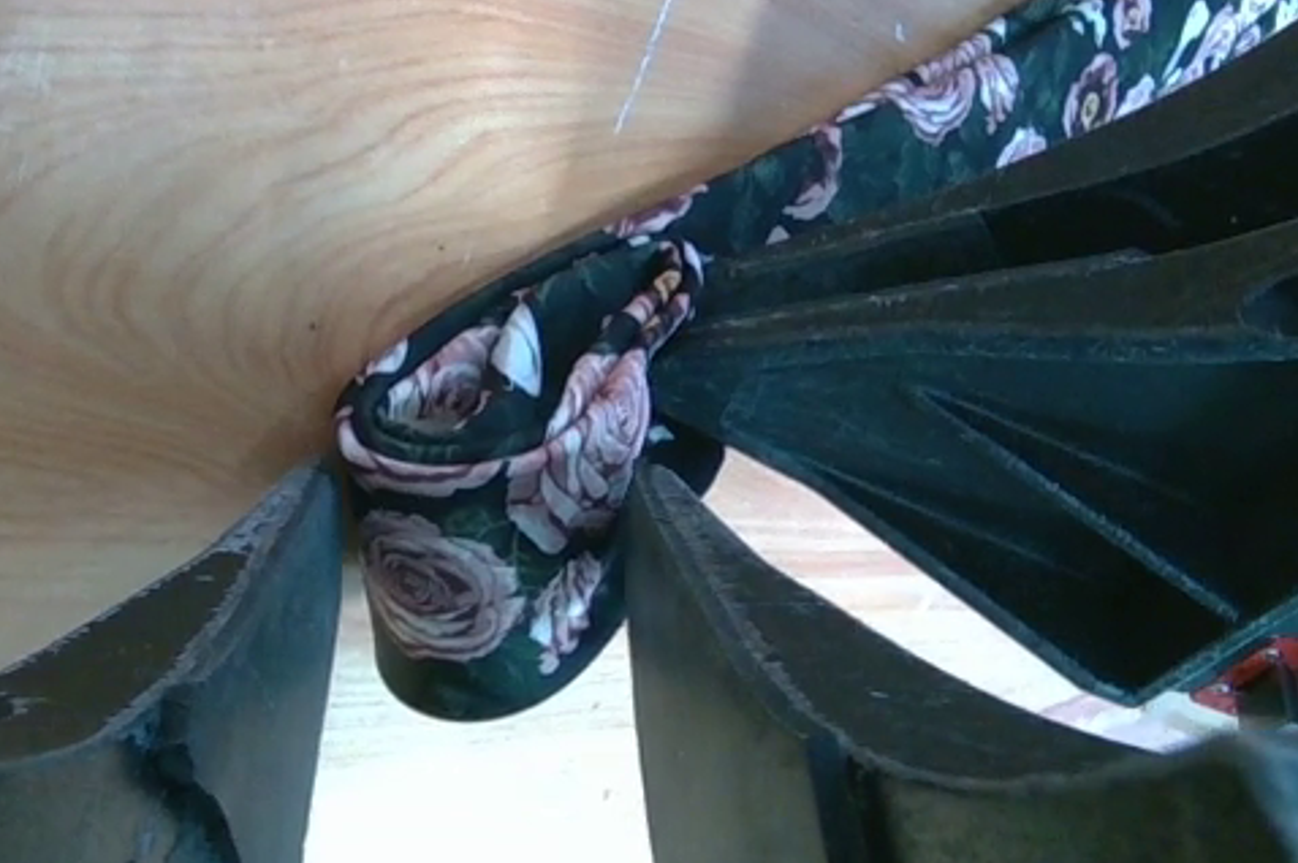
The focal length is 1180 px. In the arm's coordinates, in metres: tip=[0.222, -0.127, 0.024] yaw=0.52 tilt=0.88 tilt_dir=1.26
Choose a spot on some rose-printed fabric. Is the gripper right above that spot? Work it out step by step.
Rose-printed fabric: at (501, 432)
Going straight down, the gripper lands at: (482, 487)
Offset right in the picture: about -0.002 m
Offset up in the picture: about 0.009 m
Picture right, in the arm's axes = (cos(yaw), sin(yaw)) = (cos(0.52), sin(0.52)) = (0.868, 0.497)
Picture up, in the arm's axes = (-sin(yaw), cos(yaw)) = (-0.497, 0.868)
Move = offset right * picture right + offset up * picture up = -0.002 * (0.868, 0.497) + 0.009 * (-0.497, 0.868) = (-0.006, 0.007) m
New position = tip + move = (0.222, -0.127) + (-0.006, 0.007) = (0.216, -0.120) m
Distance to move = sqrt((-0.006)^2 + 0.007^2) = 0.009 m
Lined up (within 0.02 m)? 0.009 < 0.02, so yes
